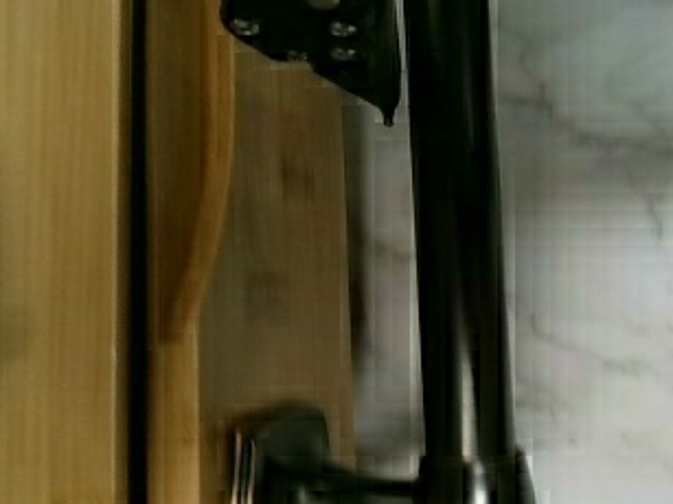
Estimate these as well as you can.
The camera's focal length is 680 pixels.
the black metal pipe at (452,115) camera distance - 162 millimeters
